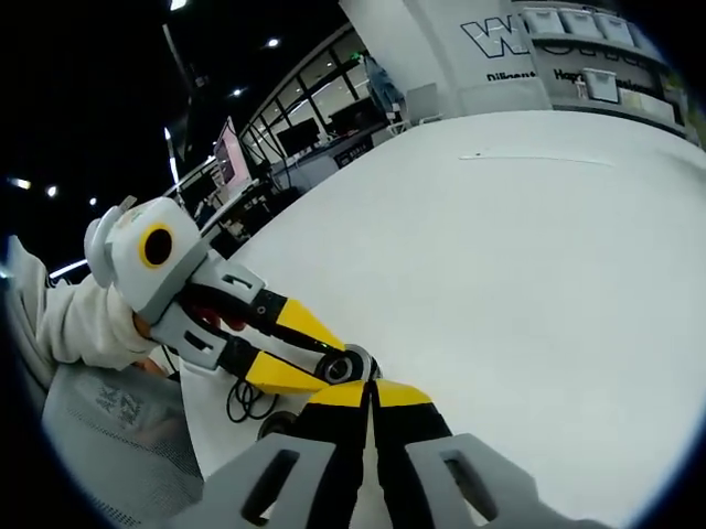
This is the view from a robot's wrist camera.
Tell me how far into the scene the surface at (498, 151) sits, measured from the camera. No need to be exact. 0.33 meters
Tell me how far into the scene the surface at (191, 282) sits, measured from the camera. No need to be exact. 0.14 meters
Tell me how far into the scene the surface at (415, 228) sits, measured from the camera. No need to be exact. 0.25 meters
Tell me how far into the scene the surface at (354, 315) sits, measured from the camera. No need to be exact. 0.19 meters
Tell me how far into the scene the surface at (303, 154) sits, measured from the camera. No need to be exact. 2.45 meters
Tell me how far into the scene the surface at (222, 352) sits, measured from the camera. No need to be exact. 0.12 meters
